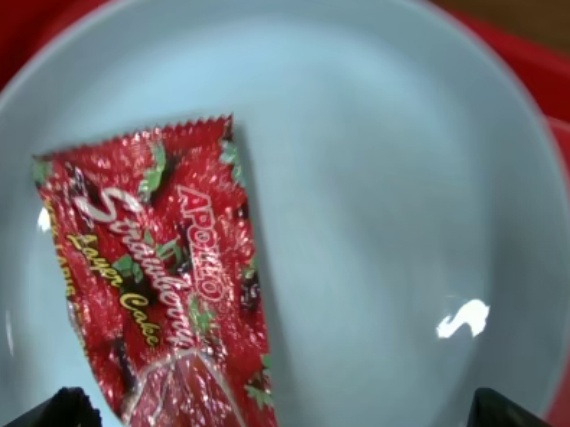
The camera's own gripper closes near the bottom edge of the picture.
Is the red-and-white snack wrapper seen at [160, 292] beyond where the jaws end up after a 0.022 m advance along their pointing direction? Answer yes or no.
Yes.
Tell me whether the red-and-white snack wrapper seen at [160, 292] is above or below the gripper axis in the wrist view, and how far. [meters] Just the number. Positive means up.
+0.003
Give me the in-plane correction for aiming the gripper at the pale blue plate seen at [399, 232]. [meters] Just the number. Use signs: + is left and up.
-0.039, +0.008
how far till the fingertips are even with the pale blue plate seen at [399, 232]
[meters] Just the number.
0.072
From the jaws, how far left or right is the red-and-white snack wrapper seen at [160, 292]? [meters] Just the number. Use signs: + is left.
+0.034
